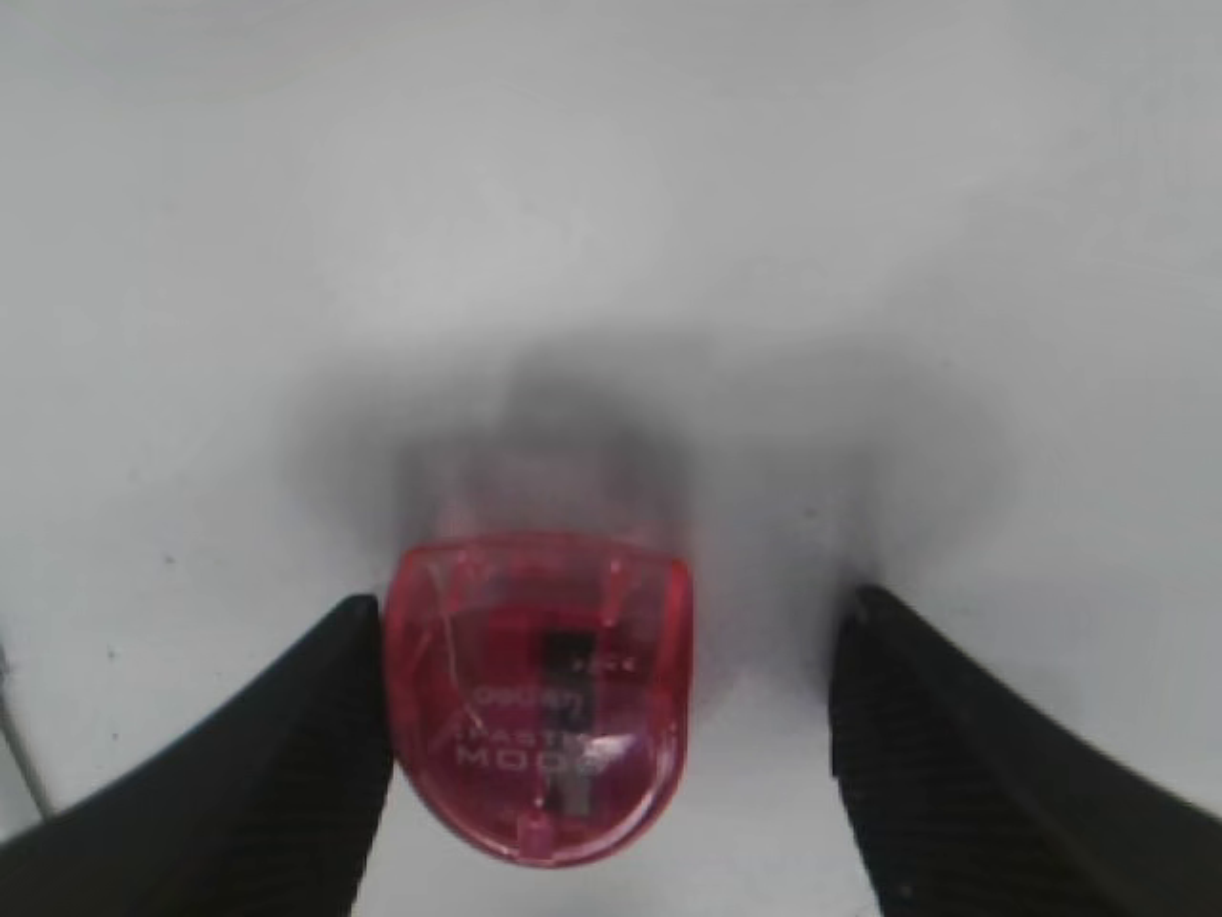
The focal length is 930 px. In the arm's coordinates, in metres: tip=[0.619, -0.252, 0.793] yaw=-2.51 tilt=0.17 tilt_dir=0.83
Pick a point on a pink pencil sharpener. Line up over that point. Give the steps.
Pink pencil sharpener: at (539, 698)
Going straight down, the gripper lands at: (605, 619)
Offset right in the picture ≈ -0.005 m
Offset up in the picture ≈ 0.001 m
Picture right, in the arm's axes = (cos(yaw), sin(yaw)) = (cos(-2.51), sin(-2.51)) = (-0.807, -0.590)
Picture up, in the arm's axes = (-sin(yaw), cos(yaw)) = (0.590, -0.807)
Move = offset right * picture right + offset up * picture up = -0.005 * (-0.807, -0.590) + 0.001 * (0.590, -0.807) = (0.005, 0.002) m
Goal = tip + move = (0.619, -0.252) + (0.005, 0.002) = (0.624, -0.250) m
Distance to move = sqrt(0.005^2 + 0.002^2) = 0.005 m
Lined up to begin with (within 0.02 m)? 0.005 < 0.02, so yes
